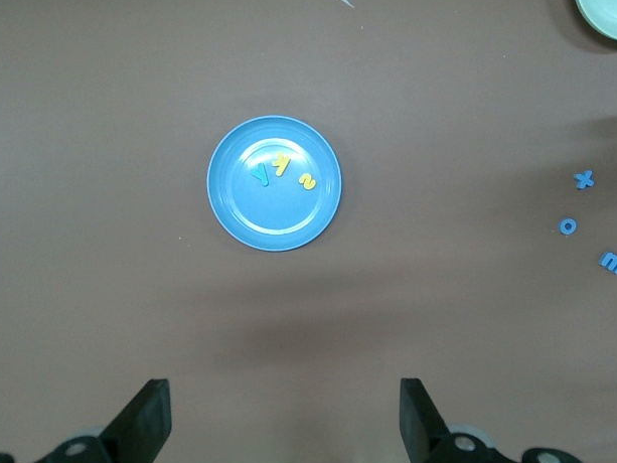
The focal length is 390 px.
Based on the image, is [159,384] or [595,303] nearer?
[159,384]

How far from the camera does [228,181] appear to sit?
1.932 ft

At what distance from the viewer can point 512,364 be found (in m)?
0.634

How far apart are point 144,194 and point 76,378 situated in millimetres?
329

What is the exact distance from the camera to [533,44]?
57.4cm

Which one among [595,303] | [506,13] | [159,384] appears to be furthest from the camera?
[595,303]

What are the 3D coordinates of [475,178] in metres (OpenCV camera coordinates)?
(0.257, -0.081, 0.599)

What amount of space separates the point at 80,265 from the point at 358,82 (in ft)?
1.692

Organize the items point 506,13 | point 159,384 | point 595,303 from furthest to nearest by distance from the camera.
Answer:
point 595,303, point 506,13, point 159,384

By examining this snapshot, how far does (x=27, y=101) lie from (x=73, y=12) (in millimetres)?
147

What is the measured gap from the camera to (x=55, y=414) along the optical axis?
0.643m

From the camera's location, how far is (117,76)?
0.579 metres

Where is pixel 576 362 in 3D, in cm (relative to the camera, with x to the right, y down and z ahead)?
(44.4, 21.8, 63.4)

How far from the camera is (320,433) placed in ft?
2.125

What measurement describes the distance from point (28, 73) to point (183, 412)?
0.576m

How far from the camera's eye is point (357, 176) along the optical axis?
23.53 inches

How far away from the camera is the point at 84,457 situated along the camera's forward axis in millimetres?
99

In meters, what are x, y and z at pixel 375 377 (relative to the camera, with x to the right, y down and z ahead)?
(0.111, 0.242, 0.636)

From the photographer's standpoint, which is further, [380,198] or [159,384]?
[380,198]

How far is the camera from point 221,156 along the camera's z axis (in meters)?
0.579

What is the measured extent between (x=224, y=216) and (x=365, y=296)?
25.2cm

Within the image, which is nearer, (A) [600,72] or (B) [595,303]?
(A) [600,72]

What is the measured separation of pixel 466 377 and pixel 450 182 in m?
0.323
